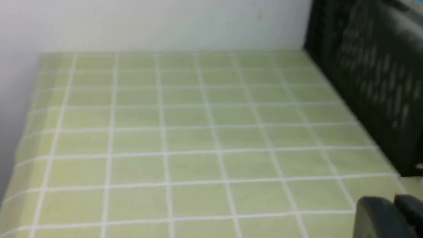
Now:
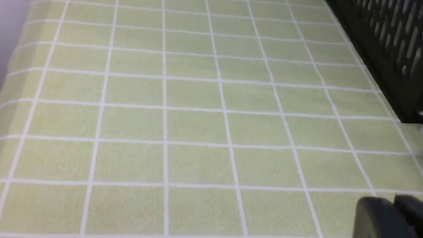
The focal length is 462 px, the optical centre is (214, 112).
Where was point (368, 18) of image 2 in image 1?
[353, 78]
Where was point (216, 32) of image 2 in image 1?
[211, 103]
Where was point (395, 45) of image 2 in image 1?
[383, 102]
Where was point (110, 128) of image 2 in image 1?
[117, 210]
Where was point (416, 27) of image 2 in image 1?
[400, 85]
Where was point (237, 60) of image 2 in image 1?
[234, 129]
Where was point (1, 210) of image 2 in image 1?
out of view
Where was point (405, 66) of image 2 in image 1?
[395, 122]
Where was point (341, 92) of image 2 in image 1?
[337, 151]
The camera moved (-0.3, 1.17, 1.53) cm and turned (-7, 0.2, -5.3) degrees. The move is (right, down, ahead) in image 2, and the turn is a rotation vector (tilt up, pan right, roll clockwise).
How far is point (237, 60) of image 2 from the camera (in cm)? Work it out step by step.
Same point in image 1: (234, 129)
Lens distortion: small
Without the rotation = (234, 129) rotated by (7, -0.2, 5.3) degrees = (233, 74)
Shift in y = 74 - 60 = 14 px
Pixels from centre = 74 - 112 = -38 px
Depth = (focal length · move down - pixels from centre · move ahead) / shift = (462 · 1.17 - (-38) · 1.53) / 14 = (540.54 - (-58.14)) / 14 = 598.68 / 14 = 42.8 cm
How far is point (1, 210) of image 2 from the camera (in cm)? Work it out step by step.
Same point in image 1: out of view, so can't triangulate
Depth by eye ≈ 27.3 cm
